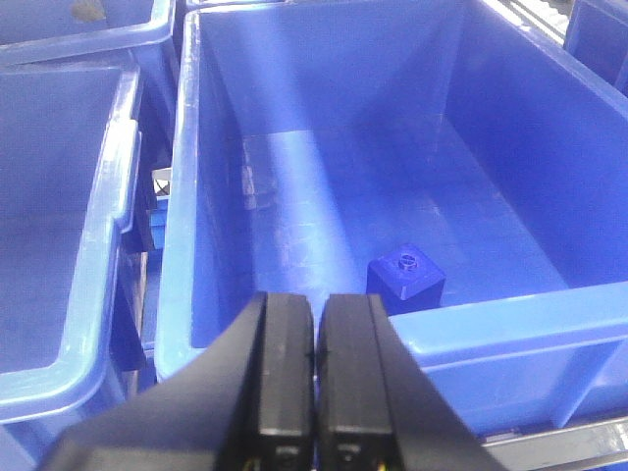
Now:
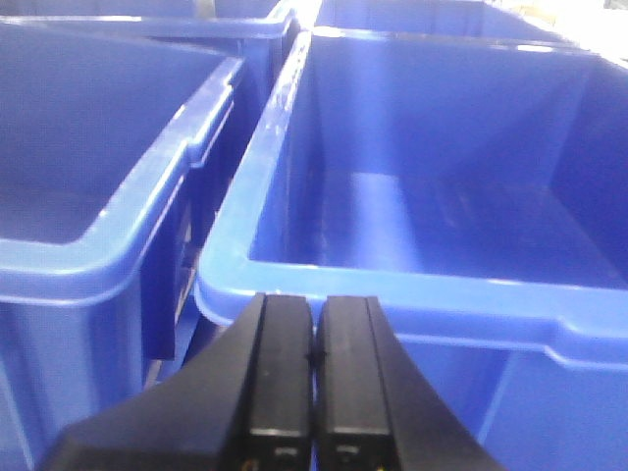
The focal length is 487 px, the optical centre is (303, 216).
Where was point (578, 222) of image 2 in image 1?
[469, 147]
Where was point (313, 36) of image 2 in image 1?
[201, 14]
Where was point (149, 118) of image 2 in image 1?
[61, 139]
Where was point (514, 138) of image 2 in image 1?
[407, 76]
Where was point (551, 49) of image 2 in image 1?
out of view
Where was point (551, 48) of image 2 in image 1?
out of view
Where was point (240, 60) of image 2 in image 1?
[136, 73]
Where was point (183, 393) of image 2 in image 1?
on the gripper
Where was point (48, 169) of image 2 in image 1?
out of view
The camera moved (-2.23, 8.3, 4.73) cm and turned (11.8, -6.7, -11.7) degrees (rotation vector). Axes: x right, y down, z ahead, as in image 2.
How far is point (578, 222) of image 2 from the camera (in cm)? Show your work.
In image 1: (469, 147)
Lens distortion: small
Corrected for the turn = (469, 147) rotated by (-11.8, 6.7, 11.7) degrees = (536, 289)
Disparity in y = 289 - 222 = 67 px
Pixels from centre = 289 - 216 = 73 px
Depth = (focal length · move down - pixels from centre · move ahead) / disparity = (487 · 8.3 - 73 · 4.73) / 67 = (4042.1 - 345.29) / 67 = 3696.81 / 67 = 55.2 cm
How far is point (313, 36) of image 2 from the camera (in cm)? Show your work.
In image 1: (201, 14)
Lens distortion: small
Corrected for the turn = (201, 14) rotated by (-11.8, 6.7, 11.7) degrees = (293, 116)
Disparity in y = 116 - 36 = 80 px
Pixels from centre = 116 - 216 = -100 px
Depth = (focal length · move down - pixels from centre · move ahead) / disparity = (487 · 8.3 - (-100) · 4.73) / 80 = (4042.1 - (-473)) / 80 = 4515.1 / 80 = 56.4 cm
